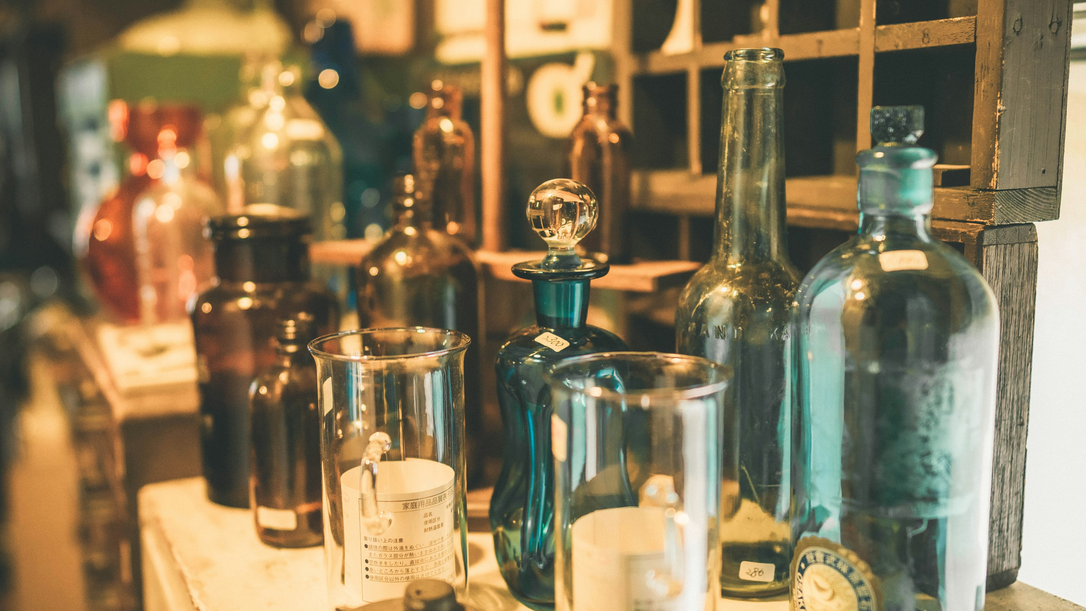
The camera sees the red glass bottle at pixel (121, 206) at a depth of 45 inches.
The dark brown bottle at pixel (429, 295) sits 29 inches from the camera.
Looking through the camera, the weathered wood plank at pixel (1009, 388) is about 25 inches away.
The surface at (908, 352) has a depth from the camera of 22 inches.
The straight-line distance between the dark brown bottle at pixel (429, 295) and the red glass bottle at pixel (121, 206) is 21 inches.
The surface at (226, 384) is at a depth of 32 inches.
